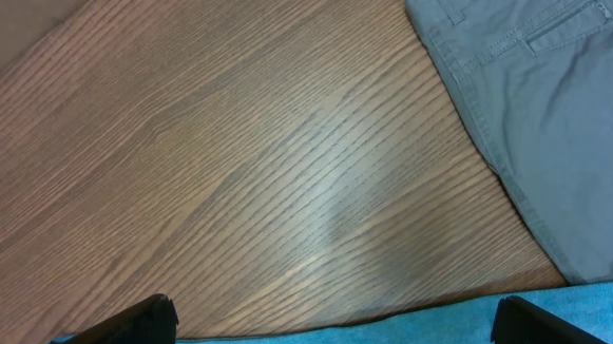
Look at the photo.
<question>Swinging the camera right or left: which one points it more away from the denim at column 556, row 67?</question>
<answer>left</answer>
<question>Should a hand pushing the back pocket at column 589, row 15 toward the gripper rest on its right side, camera's view?</question>
<answer>yes</answer>
